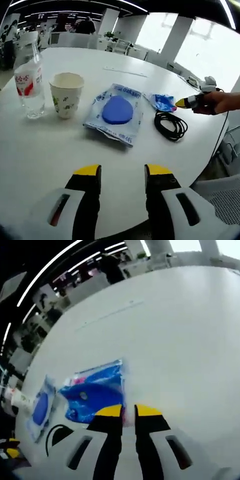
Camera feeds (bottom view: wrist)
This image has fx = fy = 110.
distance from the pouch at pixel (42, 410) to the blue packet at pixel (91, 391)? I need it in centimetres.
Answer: Roughly 20.2 centimetres
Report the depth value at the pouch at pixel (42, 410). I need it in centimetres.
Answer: Roughly 21.2 centimetres
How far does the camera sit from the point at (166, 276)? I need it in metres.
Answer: Roughly 0.431 metres
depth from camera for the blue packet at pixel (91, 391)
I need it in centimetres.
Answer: Roughly 16.0 centimetres
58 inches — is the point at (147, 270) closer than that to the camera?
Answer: No
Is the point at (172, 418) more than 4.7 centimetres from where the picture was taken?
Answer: Yes
